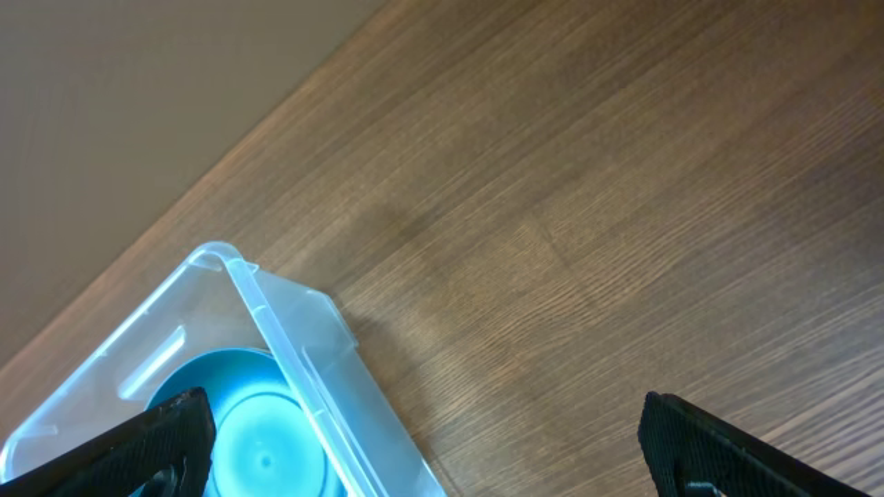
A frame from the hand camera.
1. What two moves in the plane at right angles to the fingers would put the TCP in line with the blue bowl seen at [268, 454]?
Move the gripper 14.6 cm to the left and 24.8 cm down.
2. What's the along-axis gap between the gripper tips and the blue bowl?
Roughly 19.9 cm ahead of the tips.
